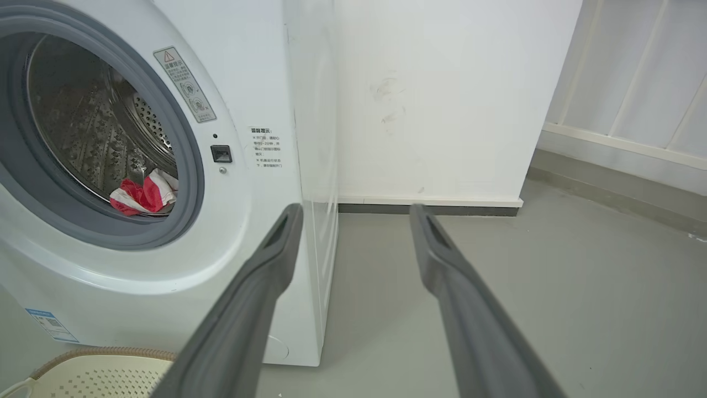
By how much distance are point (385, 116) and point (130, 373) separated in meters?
0.88

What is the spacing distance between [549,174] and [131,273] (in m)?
1.58

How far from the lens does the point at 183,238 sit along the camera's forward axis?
0.42 metres

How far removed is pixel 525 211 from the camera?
1082mm

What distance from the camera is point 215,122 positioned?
0.32 meters

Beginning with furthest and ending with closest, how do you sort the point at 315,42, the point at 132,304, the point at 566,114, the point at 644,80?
the point at 566,114 → the point at 644,80 → the point at 132,304 → the point at 315,42

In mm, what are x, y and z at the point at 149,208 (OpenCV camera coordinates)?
(-356, 23, 476)

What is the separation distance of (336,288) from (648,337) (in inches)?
30.89

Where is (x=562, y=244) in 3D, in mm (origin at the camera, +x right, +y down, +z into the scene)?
(723, 167, 918)

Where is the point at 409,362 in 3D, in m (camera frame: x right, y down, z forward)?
(0.126, 0.365, 0.592)

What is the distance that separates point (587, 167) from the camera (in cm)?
133.6

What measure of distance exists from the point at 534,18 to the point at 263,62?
82.3cm

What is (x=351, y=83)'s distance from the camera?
84.7 cm

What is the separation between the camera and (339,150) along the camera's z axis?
0.96 meters

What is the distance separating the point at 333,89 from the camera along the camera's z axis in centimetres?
67.7

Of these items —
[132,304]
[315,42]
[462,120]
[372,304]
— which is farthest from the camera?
[462,120]

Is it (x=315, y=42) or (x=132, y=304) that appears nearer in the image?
(x=315, y=42)

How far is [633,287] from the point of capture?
2.464 ft

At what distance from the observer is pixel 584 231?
97.4cm

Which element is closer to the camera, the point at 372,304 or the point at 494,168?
the point at 372,304

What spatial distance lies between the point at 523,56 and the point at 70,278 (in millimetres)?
1165

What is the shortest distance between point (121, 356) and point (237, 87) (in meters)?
0.51

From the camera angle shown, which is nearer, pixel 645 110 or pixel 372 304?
pixel 372 304
